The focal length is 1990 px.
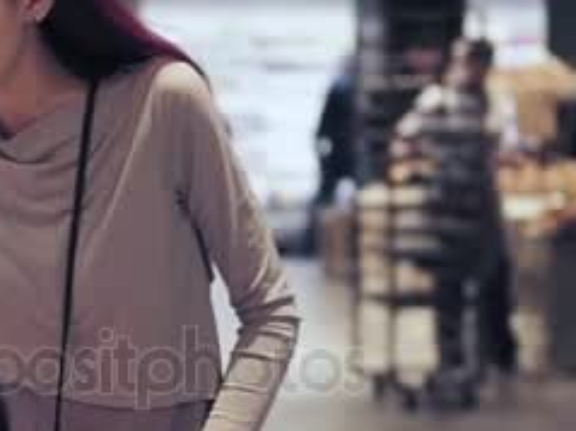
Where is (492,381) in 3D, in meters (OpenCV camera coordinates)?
(0.94, 0.77, 9.29)

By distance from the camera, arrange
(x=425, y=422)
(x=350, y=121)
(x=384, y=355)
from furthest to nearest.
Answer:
1. (x=350, y=121)
2. (x=384, y=355)
3. (x=425, y=422)

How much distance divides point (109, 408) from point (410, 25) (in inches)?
358

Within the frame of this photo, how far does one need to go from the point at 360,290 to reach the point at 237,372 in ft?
23.7

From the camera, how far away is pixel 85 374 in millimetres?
2142

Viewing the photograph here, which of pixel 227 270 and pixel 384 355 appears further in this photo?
pixel 384 355

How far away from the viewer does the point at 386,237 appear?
28.8ft

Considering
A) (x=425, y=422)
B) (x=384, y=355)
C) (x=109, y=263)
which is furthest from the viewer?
(x=384, y=355)

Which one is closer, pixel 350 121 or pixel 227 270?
pixel 227 270

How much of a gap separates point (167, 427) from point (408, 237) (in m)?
6.51

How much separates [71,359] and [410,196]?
6.54 meters

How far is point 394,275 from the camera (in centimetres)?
876

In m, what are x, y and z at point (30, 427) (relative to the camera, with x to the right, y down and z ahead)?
(-0.28, 0.23, 2.16)

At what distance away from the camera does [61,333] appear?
2126 mm

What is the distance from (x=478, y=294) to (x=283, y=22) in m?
7.55

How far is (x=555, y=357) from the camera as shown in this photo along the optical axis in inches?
383

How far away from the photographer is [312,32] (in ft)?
53.4

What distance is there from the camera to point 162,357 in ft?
7.08

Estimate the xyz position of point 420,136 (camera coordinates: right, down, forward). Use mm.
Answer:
(558, -336, 8468)

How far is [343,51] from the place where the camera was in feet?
53.2

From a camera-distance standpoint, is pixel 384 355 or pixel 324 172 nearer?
pixel 384 355

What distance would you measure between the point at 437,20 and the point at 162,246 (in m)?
8.26

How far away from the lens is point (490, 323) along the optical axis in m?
9.51
